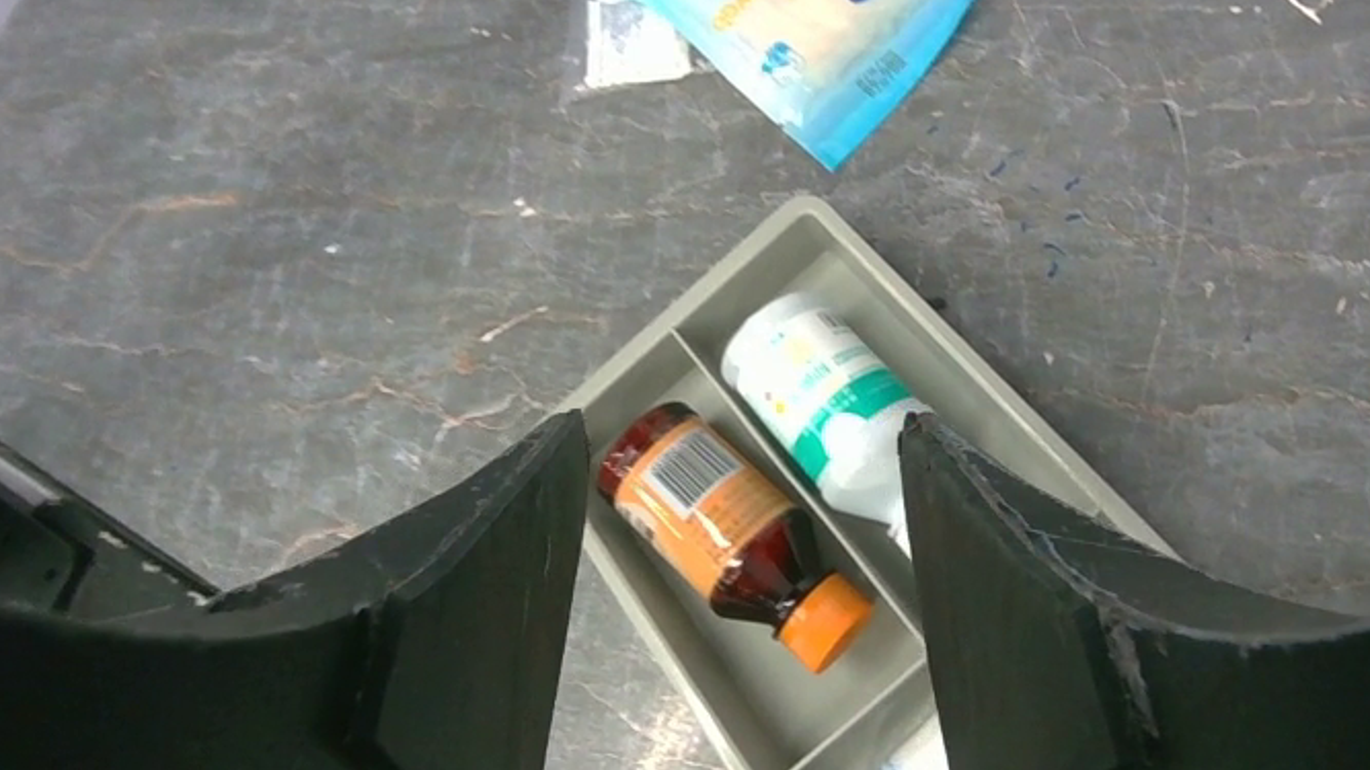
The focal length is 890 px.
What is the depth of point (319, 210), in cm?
44.8
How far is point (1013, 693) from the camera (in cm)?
8.8
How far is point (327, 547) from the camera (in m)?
0.384
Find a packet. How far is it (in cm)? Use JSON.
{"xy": [818, 19], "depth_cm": 36.8}
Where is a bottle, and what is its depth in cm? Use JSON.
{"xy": [721, 522], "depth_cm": 28.3}
